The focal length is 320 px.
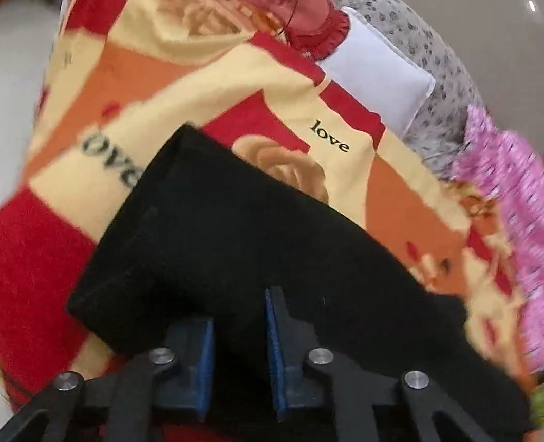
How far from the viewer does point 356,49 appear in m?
0.838

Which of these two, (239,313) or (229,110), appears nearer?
(239,313)

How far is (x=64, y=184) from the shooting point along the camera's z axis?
0.132m

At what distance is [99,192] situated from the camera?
142 millimetres

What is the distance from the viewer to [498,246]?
0.726 metres

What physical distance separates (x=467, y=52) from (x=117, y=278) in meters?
1.556

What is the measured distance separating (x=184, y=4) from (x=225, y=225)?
50.3cm

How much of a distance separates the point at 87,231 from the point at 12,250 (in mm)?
38

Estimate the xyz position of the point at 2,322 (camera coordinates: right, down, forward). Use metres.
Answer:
(-0.102, 0.041, 0.085)

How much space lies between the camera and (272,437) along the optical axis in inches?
4.38

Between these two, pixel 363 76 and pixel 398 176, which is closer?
pixel 398 176

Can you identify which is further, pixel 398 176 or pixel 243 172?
pixel 398 176

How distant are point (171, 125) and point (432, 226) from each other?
37.8cm

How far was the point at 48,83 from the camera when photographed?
39.8 centimetres

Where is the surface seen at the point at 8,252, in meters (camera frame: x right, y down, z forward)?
(-0.108, 0.014, 0.097)

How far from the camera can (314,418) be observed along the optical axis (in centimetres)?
6.7

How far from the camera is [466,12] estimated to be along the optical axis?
970 mm

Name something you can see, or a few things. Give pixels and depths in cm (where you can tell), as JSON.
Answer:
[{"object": "black pants", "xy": [257, 247]}, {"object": "red cushion", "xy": [282, 6], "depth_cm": 77.5}, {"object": "white pillow", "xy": [380, 78], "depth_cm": 86.2}, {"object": "pink quilt", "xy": [534, 211]}, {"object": "bed", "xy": [205, 93], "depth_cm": 24.6}]
